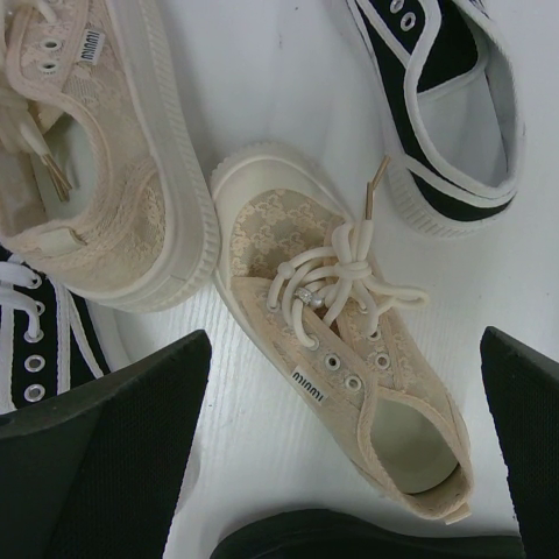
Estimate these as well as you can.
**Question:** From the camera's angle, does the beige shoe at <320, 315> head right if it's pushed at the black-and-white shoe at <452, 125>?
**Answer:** yes

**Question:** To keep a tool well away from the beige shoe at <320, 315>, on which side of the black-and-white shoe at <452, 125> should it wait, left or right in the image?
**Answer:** right

